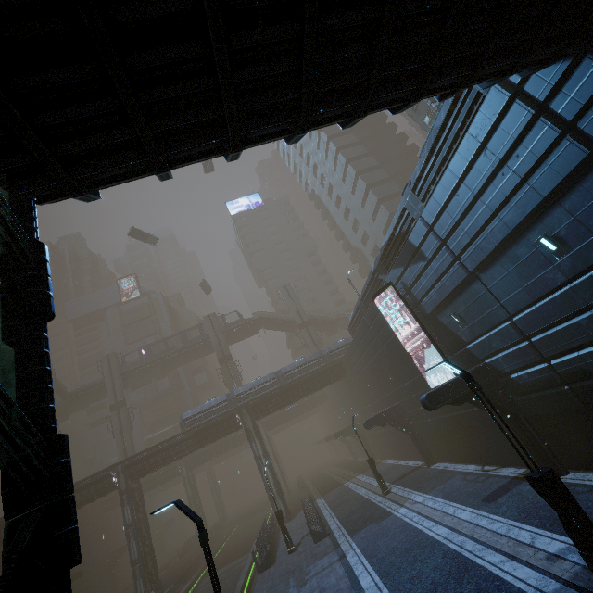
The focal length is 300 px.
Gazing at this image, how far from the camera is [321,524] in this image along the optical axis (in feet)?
64.2

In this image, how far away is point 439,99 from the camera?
23.2 feet

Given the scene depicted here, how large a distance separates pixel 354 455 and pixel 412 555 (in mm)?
41049

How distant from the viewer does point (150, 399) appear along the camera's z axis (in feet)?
178

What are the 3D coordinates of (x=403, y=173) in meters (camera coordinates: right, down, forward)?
(16.25, -18.65, 45.03)

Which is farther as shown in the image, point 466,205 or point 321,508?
point 321,508

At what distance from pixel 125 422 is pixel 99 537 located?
1751cm

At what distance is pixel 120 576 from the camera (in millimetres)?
44062

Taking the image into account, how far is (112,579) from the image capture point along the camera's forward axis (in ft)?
136

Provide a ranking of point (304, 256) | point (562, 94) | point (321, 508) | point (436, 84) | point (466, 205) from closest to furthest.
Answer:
point (436, 84)
point (562, 94)
point (466, 205)
point (321, 508)
point (304, 256)

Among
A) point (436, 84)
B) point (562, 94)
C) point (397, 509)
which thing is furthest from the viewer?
point (397, 509)

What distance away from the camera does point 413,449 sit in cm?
2644

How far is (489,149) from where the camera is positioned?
998 cm

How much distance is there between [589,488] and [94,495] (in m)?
38.4

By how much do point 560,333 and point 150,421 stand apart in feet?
204

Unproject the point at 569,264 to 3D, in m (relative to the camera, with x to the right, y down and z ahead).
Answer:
(8.52, -1.00, 9.26)

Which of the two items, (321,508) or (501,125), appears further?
(321,508)

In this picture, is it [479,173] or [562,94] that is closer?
[562,94]

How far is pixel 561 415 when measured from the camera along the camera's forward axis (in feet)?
37.8

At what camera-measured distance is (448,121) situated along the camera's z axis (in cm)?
1144

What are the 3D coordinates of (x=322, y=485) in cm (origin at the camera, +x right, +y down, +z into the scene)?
(354, 2538, 3972)

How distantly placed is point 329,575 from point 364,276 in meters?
45.3

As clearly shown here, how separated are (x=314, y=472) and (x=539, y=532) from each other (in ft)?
200
